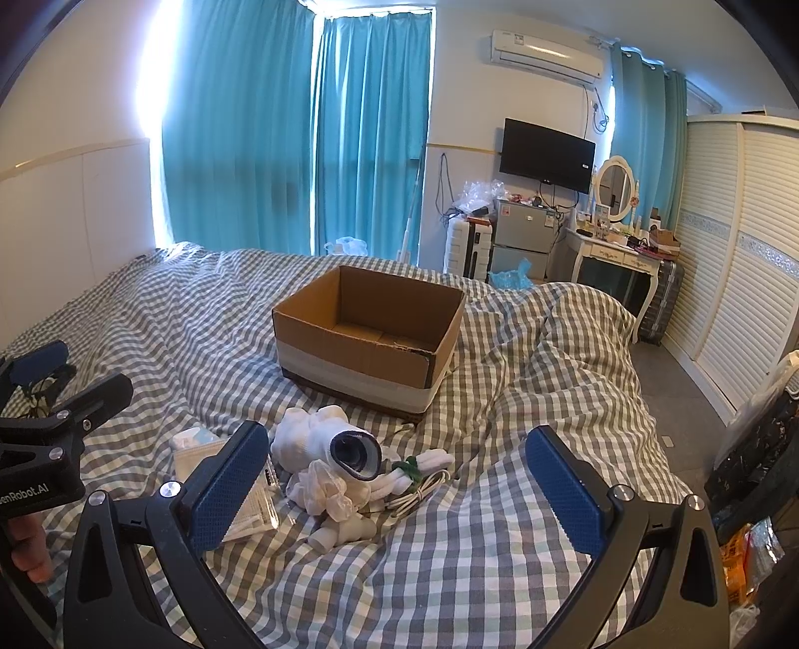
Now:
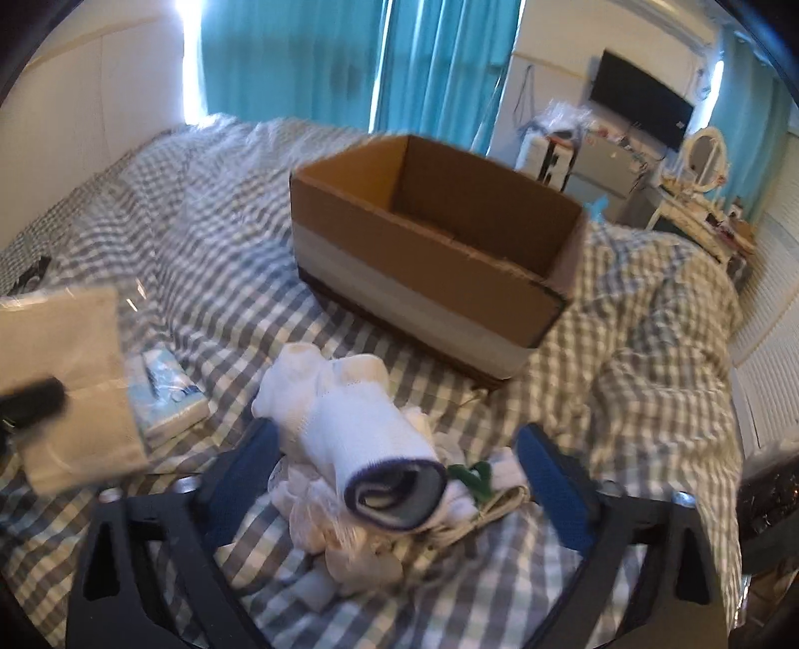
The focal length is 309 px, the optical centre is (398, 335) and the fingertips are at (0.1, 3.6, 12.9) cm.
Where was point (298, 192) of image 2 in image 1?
[278, 321]
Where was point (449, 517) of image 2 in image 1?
[396, 487]
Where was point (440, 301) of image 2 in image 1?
[368, 373]
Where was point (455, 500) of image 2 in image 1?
[398, 478]
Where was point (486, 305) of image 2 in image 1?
[393, 369]
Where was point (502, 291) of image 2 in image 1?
[399, 360]
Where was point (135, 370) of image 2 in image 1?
[189, 435]
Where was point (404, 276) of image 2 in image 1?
[347, 363]
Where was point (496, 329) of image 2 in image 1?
[403, 382]
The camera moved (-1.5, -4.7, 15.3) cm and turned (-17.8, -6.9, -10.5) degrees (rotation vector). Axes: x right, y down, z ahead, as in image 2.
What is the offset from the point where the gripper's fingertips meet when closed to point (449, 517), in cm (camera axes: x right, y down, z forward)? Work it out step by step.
Match in image 1: (396, 487)
Lens distortion: significant, but it mostly cancels in the depth
Without the rotation = (396, 487) rotated by (17.8, 6.9, 10.5) degrees = (415, 382)
Disparity in y = 382 − 517 = -135 px
Pixels from centre = 382 − 335 = 47 px
Depth = (focal length × move down − pixels from centre × move ahead) / disparity = (309 × (-4.7) − 47 × 15.3) / (-135) = (-1452.3 − 719.1) / (-135) = -2171.4 / (-135) = 16.1 cm
Right of the camera ≈ 3.1 cm
Down from the camera ≈ 11.0 cm
Offset = (right, down, depth) − fingertips = (3.1, 11.0, 16.1) − (0.1, 3.6, 12.9) = (3.0, 7.4, 3.2) cm
Would closing now pinch that exact spot? no
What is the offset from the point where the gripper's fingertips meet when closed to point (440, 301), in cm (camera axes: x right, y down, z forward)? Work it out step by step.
Match in image 1: (368, 373)
Lens distortion: small
Without the rotation = (368, 373) rotated by (17.8, 6.9, 10.5) degrees = (408, 274)
Disparity in x = 408 − 440 = -32 px
Pixels from centre = 408 − 398 = 10 px
Depth = (focal length × move right − pixels from centre × move ahead) / disparity = (309 × (-1.5) − 10 × 15.3) / (-32) = (-463.5 − 153) / (-32) = -616.5 / (-32) = 19.3 cm
Right of the camera = (x − centre x) × depth / focal length = (440 − 398) × 19.3 / 309 = 2.6 cm
Down from the camera = (y − centre y) × depth / focal length = (301 − 335) × 19.3 / 309 = -2.1 cm
Offset = (right, down, depth) − fingertips = (2.6, -2.1, 19.3) − (0.1, 3.6, 12.9) = (2.5, -5.7, 6.4) cm
Would closing now pinch that exact spot? no
